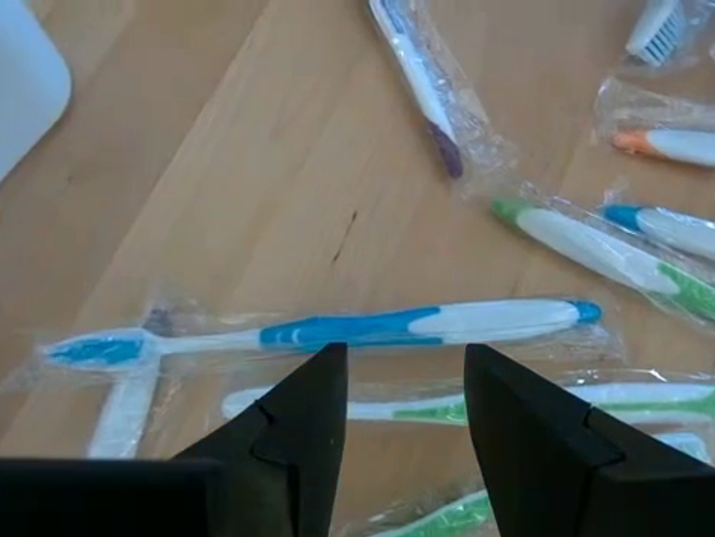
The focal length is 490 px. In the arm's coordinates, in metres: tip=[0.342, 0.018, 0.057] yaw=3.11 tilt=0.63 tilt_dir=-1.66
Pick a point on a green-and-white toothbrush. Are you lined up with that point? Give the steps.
Green-and-white toothbrush: at (592, 248)
Spot straight below the gripper: (383, 383)
Offset right in the image: about 0.076 m
Offset up in the image: about 0.046 m
Image right, in the arm's axes = (cos(yaw), sin(yaw)) = (cos(3.11), sin(3.11)) = (-1.000, 0.032)
Image up, in the arm's axes = (-sin(yaw), cos(yaw)) = (-0.032, -1.000)
Move = offset right * image right + offset up * image up = 0.076 * (-1.000, 0.032) + 0.046 * (-0.032, -1.000) = (-0.077, -0.044) m
Target = tip + move = (0.342, 0.018) + (-0.077, -0.044) = (0.265, -0.026) m
Length of the move = sqrt((-0.077)^2 + (-0.044)^2) = 0.089 m
Lined up (within 0.02 m)? 0.089 >= 0.02, so no
